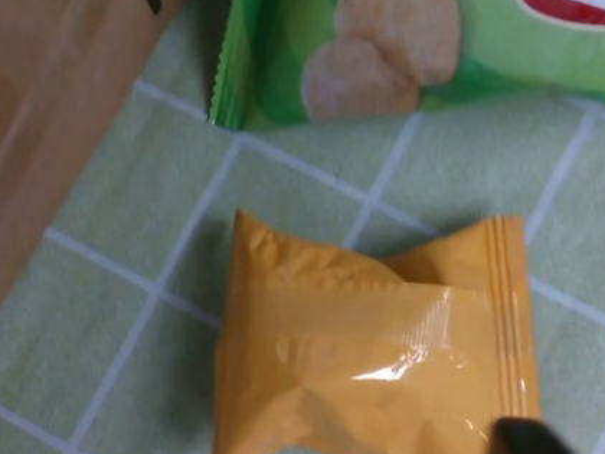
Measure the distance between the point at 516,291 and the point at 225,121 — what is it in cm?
9.3

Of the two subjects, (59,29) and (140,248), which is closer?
(59,29)

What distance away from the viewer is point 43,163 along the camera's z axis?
0.212 m

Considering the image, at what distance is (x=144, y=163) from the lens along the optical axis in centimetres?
25.2

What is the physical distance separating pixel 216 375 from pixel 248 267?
0.095ft

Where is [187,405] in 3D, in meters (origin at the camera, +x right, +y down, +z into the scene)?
(-0.032, 0.050, 0.238)

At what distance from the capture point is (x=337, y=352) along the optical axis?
203 millimetres

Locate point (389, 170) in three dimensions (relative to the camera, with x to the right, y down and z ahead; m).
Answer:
(0.025, -0.016, 0.250)

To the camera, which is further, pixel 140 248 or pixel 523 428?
pixel 140 248

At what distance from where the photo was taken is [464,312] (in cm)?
21.1

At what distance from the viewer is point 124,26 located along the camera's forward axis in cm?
21.7

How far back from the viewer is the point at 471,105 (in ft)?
0.828

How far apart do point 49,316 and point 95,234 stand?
0.088ft

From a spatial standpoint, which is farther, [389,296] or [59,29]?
[389,296]

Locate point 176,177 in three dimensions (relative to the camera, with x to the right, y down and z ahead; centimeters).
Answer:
(-3.6, -1.4, 25.1)

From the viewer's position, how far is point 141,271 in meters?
0.246

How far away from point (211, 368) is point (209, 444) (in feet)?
0.068

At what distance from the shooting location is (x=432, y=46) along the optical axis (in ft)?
0.716

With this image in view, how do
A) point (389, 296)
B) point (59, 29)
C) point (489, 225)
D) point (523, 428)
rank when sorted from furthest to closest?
point (489, 225) → point (389, 296) → point (59, 29) → point (523, 428)

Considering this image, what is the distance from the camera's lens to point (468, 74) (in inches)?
8.73

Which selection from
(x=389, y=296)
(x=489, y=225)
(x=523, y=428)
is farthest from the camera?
(x=489, y=225)

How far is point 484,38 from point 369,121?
1.87 inches

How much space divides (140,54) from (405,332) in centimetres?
10.7
